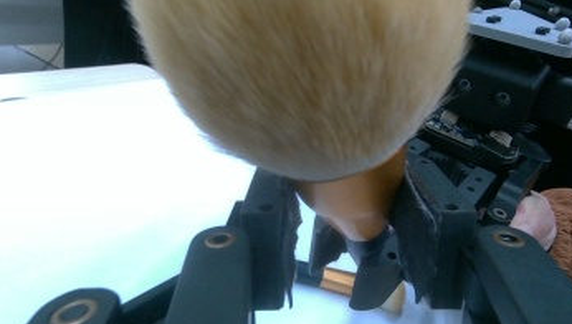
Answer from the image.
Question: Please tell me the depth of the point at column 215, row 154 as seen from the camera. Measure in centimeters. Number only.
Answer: 42.8

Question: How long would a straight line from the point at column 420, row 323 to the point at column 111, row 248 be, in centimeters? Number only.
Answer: 25.4

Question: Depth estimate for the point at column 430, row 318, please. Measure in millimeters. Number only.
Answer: 307

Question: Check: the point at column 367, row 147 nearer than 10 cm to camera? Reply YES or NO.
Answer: YES

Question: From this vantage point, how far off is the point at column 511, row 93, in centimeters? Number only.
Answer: 15.9

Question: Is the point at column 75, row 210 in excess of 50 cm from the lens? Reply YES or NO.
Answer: NO

